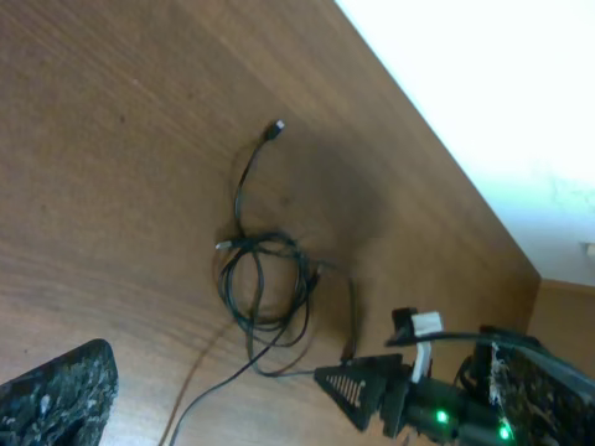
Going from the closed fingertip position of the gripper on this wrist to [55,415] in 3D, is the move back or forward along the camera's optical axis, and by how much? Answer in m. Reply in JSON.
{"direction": "back", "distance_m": 0.019}

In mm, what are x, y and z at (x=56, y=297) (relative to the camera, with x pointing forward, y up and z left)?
(319, -58, 186)

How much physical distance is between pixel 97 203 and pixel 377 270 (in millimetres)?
364

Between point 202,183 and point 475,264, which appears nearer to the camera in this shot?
point 202,183

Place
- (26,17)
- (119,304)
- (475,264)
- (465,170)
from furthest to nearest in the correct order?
(475,264) → (465,170) → (119,304) → (26,17)

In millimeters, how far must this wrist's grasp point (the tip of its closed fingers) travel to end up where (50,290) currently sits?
294

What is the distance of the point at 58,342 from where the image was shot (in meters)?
0.322

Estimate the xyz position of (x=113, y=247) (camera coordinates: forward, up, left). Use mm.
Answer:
(342, -20, 153)

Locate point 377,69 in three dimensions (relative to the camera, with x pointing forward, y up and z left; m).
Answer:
(0.530, 0.204, -0.107)

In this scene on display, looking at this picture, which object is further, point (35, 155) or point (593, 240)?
point (593, 240)

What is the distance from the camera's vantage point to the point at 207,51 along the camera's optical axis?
0.381m

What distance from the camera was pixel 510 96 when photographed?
0.489m

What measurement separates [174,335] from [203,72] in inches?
9.72

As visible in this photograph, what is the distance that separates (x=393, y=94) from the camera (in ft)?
1.817

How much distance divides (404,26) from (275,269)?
1.056ft

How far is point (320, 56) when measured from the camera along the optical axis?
0.467 meters

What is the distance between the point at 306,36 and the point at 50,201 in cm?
31.0

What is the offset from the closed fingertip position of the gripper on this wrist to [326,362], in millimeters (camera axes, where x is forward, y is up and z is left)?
(414, -143, -34)

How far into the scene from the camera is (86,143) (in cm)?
32.4

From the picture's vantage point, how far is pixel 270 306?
44.7 cm

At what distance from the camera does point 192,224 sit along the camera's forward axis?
1.261 ft

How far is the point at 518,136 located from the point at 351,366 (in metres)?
0.394

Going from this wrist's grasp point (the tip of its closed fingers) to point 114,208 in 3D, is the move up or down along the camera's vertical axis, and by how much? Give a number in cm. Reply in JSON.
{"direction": "up", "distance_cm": 4.6}

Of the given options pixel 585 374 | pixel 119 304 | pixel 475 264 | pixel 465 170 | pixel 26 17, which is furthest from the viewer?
pixel 585 374

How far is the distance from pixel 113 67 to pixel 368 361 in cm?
38.7

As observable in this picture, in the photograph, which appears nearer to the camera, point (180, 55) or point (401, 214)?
point (180, 55)

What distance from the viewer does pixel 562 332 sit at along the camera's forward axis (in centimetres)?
89.7
